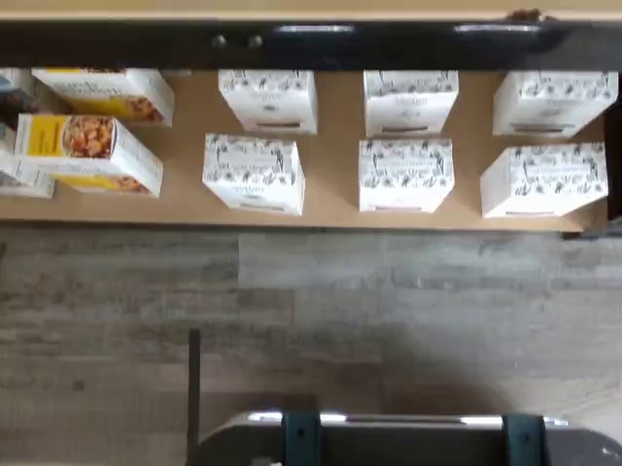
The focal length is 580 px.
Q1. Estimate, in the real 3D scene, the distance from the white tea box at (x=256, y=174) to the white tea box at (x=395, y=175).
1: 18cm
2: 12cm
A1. 1

